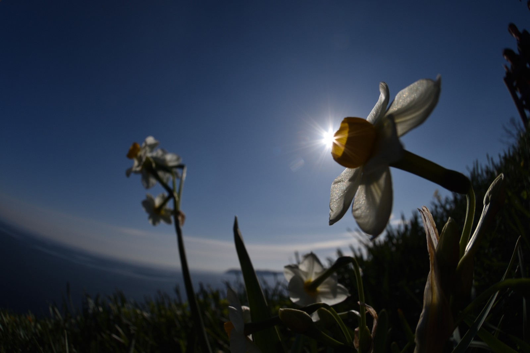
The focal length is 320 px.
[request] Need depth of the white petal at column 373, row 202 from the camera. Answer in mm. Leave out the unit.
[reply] 72
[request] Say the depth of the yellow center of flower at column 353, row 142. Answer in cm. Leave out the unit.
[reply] 7.5
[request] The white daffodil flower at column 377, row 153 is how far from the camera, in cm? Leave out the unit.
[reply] 7.2
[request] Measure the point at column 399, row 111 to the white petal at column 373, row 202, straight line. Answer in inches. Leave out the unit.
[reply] 0.9
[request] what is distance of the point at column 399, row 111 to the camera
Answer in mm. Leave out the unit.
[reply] 73
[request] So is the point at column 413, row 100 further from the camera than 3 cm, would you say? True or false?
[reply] True
